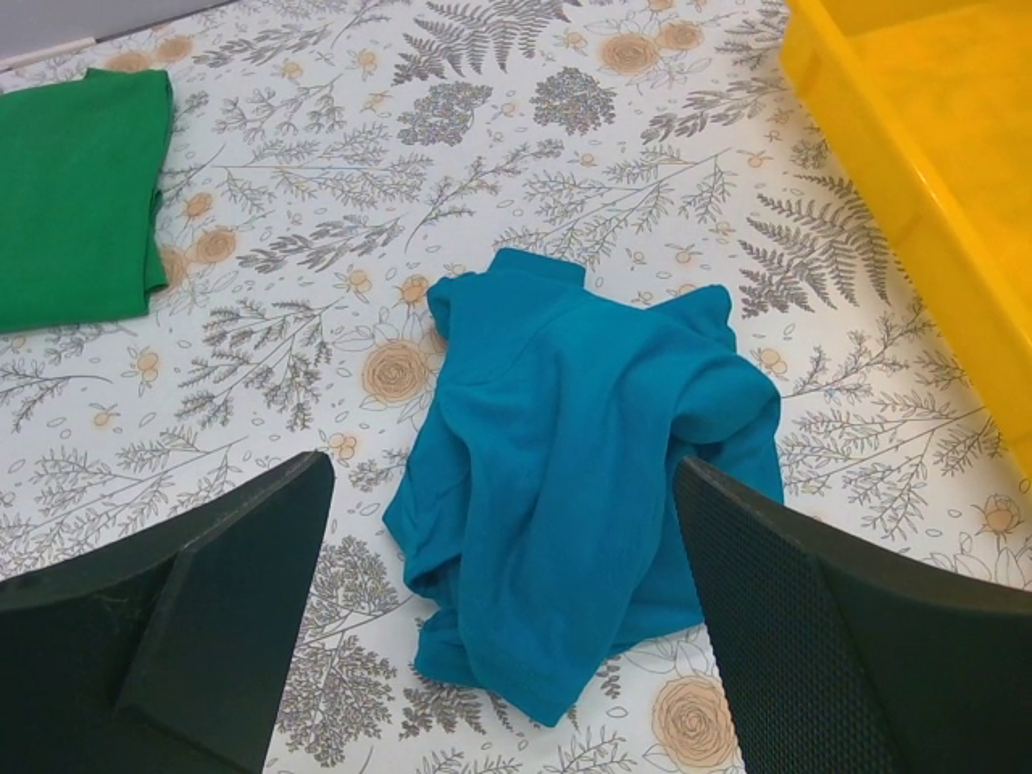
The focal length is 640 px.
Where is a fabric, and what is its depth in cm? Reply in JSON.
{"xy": [532, 516], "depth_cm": 26.1}
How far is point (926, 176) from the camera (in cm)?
31.7
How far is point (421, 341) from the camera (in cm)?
37.6
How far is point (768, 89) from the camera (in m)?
0.427
